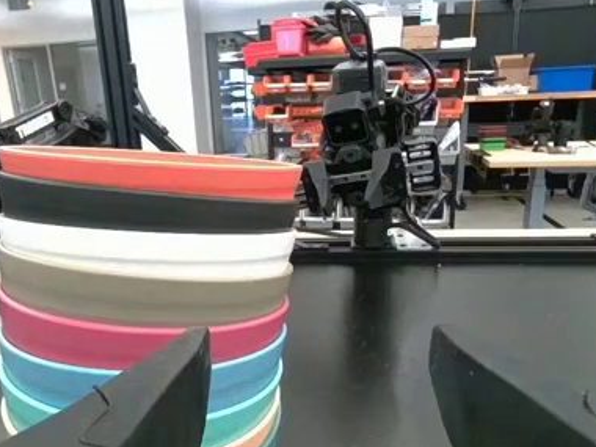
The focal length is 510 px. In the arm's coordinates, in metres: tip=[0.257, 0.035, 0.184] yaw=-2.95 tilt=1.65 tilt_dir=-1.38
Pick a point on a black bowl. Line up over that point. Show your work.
Black bowl: at (143, 207)
Where the gripper would land: below the image
Gap right in the image ≈ -0.060 m
Gap up in the image ≈ 0.099 m
Image right, in the arm's axes = (cos(yaw), sin(yaw)) = (cos(-2.95), sin(-2.95)) = (-0.982, -0.190)
Image up, in the arm's axes = (-sin(yaw), cos(yaw)) = (0.190, -0.982)
Move = gap right × image right + gap up × image up = -0.060 × (-0.982, -0.190) + 0.099 × (0.190, -0.982) = (0.078, -0.086) m
New position = tip + move = (0.257, 0.035) + (0.078, -0.086) = (0.335, -0.051) m
Length of the move = √(0.078² + (-0.086)²) = 0.116 m
Lined up already (within 0.02 m)? 0.116 ≥ 0.02, so no
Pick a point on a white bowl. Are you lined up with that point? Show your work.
White bowl: at (143, 243)
Where the gripper would land: below the image
Gap right in the image ≈ -0.063 m
Gap up in the image ≈ 0.101 m
Image right, in the arm's axes = (cos(yaw), sin(yaw)) = (cos(-2.95), sin(-2.95)) = (-0.982, -0.190)
Image up, in the arm's axes = (-sin(yaw), cos(yaw)) = (0.190, -0.982)
Move = gap right × image right + gap up × image up = -0.063 × (-0.982, -0.190) + 0.101 × (0.190, -0.982) = (0.081, -0.087) m
New position = tip + move = (0.257, 0.035) + (0.081, -0.087) = (0.338, -0.052) m
Length of the move = √(0.081² + (-0.087)²) = 0.119 m
Lined up (within 0.02 m)? 0.119 ≥ 0.02, so no
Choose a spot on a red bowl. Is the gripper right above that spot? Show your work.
Red bowl: at (151, 174)
Where the gripper would land: below the image
Gap right in the image ≈ -0.054 m
Gap up in the image ≈ 0.093 m
Image right, in the arm's axes = (cos(yaw), sin(yaw)) = (cos(-2.95), sin(-2.95)) = (-0.982, -0.190)
Image up, in the arm's axes = (-sin(yaw), cos(yaw)) = (0.190, -0.982)
Move = gap right × image right + gap up × image up = -0.054 × (-0.982, -0.190) + 0.093 × (0.190, -0.982) = (0.071, -0.081) m
New position = tip + move = (0.257, 0.035) + (0.071, -0.081) = (0.328, -0.046) m
Length of the move = √(0.071² + (-0.081)²) = 0.108 m
Lined up (within 0.02 m)? 0.108 ≥ 0.02, so no
